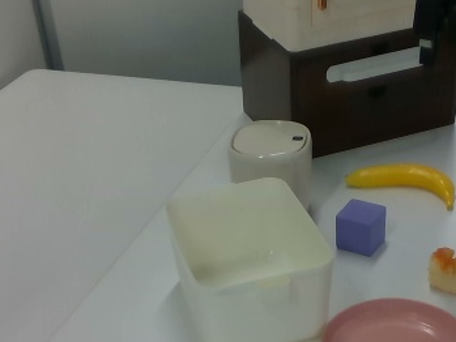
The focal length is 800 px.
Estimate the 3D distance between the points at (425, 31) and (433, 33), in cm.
1.8
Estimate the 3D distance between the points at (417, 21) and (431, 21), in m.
0.020
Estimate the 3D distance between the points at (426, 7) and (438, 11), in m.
0.046
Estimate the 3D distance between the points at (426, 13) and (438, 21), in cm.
3.1
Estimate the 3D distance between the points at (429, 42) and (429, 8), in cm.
5.0
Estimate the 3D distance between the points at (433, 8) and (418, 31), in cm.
3.5
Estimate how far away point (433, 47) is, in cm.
104.6
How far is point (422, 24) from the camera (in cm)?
103.7
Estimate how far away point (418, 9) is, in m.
1.008
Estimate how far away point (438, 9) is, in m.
1.039
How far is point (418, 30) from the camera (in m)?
1.021
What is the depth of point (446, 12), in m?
1.024
